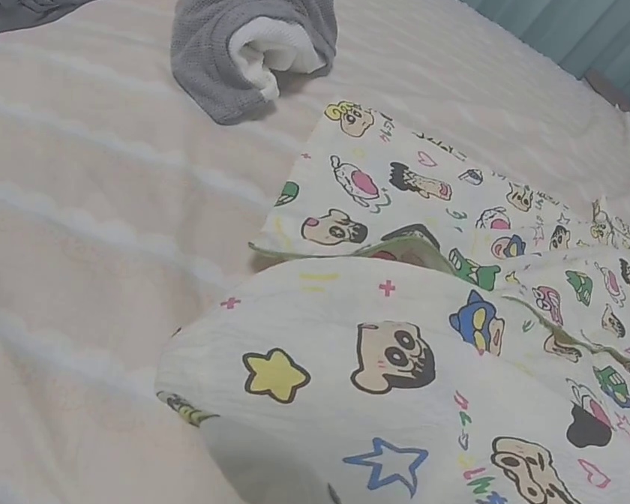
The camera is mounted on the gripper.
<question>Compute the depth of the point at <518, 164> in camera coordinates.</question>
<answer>46.7 centimetres</answer>
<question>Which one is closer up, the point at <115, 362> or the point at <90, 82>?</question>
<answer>The point at <115, 362></answer>
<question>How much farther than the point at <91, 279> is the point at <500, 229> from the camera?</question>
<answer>15.3 centimetres</answer>
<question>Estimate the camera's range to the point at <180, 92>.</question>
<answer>33.8 centimetres</answer>
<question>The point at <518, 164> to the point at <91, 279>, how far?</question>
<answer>47.8 centimetres</answer>
